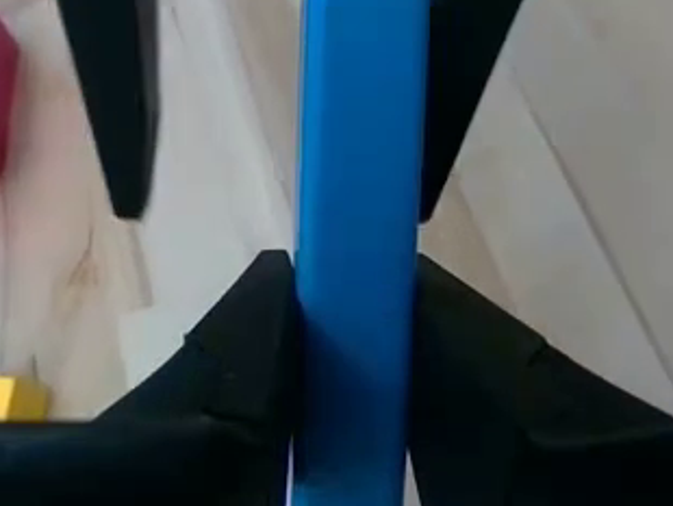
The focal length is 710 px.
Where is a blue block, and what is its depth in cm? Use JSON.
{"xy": [367, 1], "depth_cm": 8.5}
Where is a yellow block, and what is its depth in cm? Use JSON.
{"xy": [5, 400], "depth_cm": 30.4}
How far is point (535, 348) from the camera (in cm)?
7.2
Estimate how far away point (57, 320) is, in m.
0.348
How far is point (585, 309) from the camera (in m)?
0.291
